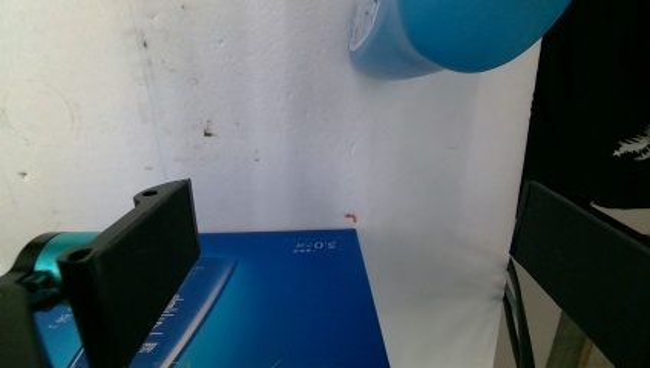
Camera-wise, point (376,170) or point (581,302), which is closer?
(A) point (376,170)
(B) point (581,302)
(B)
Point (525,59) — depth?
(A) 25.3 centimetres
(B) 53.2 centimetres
(A)
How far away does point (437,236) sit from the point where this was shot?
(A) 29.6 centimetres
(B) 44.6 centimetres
(A)
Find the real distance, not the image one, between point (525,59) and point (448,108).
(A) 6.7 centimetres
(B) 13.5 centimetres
(A)
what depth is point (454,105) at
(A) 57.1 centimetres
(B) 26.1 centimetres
(B)
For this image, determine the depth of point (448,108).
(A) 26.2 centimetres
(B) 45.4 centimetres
(A)
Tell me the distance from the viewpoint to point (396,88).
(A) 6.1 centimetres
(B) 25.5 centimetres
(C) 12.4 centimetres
(B)
